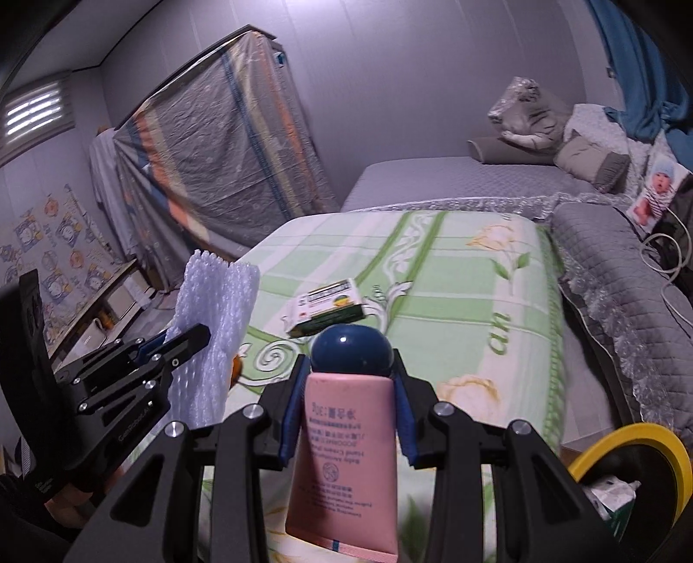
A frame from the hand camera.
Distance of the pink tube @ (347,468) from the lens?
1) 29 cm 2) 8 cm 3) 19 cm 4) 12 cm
2

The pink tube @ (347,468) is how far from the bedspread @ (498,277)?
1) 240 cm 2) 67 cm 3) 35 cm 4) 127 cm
3

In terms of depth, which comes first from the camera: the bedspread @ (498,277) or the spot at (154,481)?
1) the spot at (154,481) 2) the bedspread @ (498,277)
1

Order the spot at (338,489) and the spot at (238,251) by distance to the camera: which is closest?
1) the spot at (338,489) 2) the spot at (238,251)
1

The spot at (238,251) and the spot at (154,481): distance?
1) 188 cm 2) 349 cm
1

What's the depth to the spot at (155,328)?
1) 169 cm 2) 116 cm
1

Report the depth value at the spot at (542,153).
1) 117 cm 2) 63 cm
1

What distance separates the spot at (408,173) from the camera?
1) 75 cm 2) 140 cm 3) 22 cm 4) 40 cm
2

